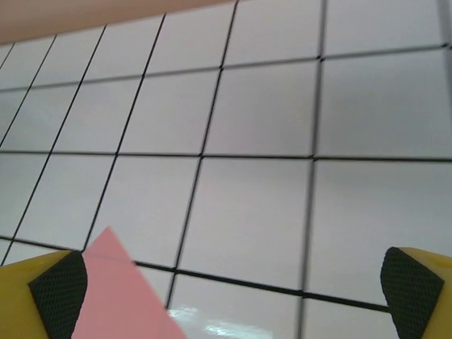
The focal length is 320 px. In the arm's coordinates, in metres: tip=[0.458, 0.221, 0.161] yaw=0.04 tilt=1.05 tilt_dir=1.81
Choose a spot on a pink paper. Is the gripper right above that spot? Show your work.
Pink paper: at (123, 308)
Where the gripper would land: (308, 308)
Gap right in the image: about -0.145 m
Gap up in the image: about 0.006 m
Image right, in the arm's axes = (cos(yaw), sin(yaw)) = (cos(0.04), sin(0.04)) = (0.999, 0.040)
Image up, in the arm's axes = (-sin(yaw), cos(yaw)) = (-0.040, 0.999)
Move = gap right * image right + gap up * image up = -0.145 * (0.999, 0.040) + 0.006 * (-0.040, 0.999) = (-0.145, 0.000) m
Target = tip + move = (0.458, 0.221) + (-0.145, 0.000) = (0.313, 0.221) m
Distance to move = sqrt((-0.145)^2 + 0.000^2) = 0.145 m
Lined up (within 0.02 m)? 0.145 >= 0.02, so no
